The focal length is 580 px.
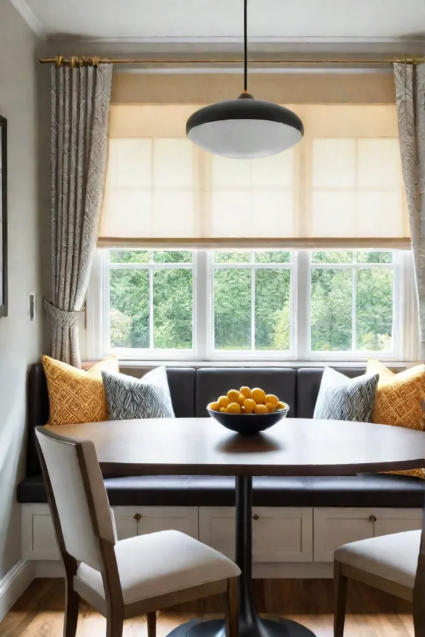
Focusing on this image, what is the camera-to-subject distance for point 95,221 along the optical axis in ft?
11.2

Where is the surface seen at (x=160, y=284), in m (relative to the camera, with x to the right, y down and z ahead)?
(-0.33, -0.22, 3.69)

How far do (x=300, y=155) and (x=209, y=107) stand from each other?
1.60 meters

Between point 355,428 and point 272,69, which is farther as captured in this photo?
point 272,69

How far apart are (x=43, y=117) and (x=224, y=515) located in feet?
8.15

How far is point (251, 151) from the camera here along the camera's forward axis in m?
2.26

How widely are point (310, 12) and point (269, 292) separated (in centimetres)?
160

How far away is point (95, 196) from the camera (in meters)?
3.39

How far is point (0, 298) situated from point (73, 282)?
2.43 feet

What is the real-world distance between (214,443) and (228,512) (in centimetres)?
88

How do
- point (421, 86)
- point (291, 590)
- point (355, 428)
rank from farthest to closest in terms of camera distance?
1. point (421, 86)
2. point (291, 590)
3. point (355, 428)

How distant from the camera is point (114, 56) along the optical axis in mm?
3471

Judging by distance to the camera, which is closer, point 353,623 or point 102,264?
point 353,623

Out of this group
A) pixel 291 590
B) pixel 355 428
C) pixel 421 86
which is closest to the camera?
pixel 355 428

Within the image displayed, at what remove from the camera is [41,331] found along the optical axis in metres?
3.43

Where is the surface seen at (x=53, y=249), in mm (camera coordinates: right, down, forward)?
(-934, -407, 3391)

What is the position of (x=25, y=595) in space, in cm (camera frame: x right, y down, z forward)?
(-91, 136, 283)

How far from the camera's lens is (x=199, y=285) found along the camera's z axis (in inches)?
144

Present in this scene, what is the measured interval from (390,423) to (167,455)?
1.54m

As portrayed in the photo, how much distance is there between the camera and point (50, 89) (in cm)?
342

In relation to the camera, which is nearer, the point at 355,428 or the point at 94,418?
the point at 355,428

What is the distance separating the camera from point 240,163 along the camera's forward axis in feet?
11.6

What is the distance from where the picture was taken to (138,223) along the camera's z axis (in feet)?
11.6
